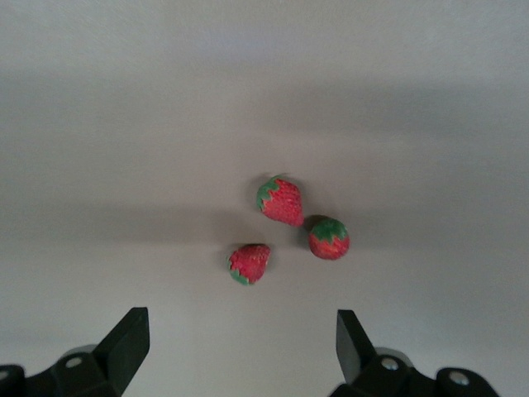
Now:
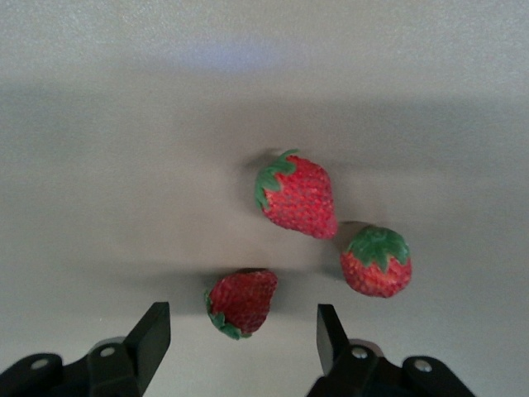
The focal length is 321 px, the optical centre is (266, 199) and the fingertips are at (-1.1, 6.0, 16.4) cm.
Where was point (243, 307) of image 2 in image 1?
[250, 266]
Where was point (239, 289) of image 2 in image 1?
[247, 256]
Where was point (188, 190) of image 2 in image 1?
[217, 197]
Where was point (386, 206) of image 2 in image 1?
[336, 205]
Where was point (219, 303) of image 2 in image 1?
[235, 263]
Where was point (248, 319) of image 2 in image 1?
[253, 273]
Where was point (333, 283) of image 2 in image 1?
[303, 251]
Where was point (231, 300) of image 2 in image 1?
[242, 262]
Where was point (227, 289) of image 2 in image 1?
[240, 256]
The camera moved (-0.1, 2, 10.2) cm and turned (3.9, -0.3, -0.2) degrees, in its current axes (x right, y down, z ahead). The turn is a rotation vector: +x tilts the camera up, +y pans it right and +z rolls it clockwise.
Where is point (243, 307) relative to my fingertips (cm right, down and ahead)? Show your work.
In image 1: (250, 266)
Lens distortion: small
With the camera's turn undone = (250, 266) rotated by (-3.9, 0.3, 0.2) degrees = (251, 289)
Disparity in y = 289 − 307 = -18 px
Pixels from centre = 289 − 199 = 90 px
Depth = (focal length × move down − pixels from centre × move ahead) ÷ disparity = (321 × 2 − 90 × 10.2) ÷ (-18) = (642 − 918) ÷ (-18) = -276 ÷ (-18) = 15.3 cm
Right of the camera = (x − centre x) × depth ÷ focal length = (243 − 266) × 15.3 ÷ 321 = -1.1 cm
Down from the camera = (y − centre y) × depth ÷ focal length = (307 − 199) × 15.3 ÷ 321 = 5.1 cm
From the fingertips = (right, down, depth) − fingertips = (-1.1, 5.1, 15.3) − (-1.1, 6.0, 16.4) = (0.0, -0.9, -1.1) cm
Would closing now pinch that exact spot? yes
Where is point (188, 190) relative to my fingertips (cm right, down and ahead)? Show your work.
In image 1: (217, 197)
Lens distortion: small
With the camera's turn undone = (217, 197) rotated by (-3.9, 0.3, 0.2) degrees = (219, 219)
Disparity in x = 219 − 188 = 31 px
Pixels from centre = 219 − 266 = -47 px
Depth = (focal length × move right − pixels from centre × move ahead) ÷ disparity = (321 × (-0.1) − (-47) × 10.2) ÷ 31 = (-32.1 − (-479.4)) ÷ 31 = 447.3 ÷ 31 = 14.4 cm
Right of the camera = (x − centre x) × depth ÷ focal length = (188 − 266) × 14.4 ÷ 321 = -3.5 cm
Down from the camera = (y − centre y) × depth ÷ focal length = (190 − 199) × 14.4 ÷ 321 = -0.4 cm
From the fingertips = (right, down, depth) − fingertips = (-3.5, -0.4, 14.4) − (-1.1, 6.0, 16.4) = (-2.4, -6.4, -2.0) cm
Would closing now pinch that exact spot? no
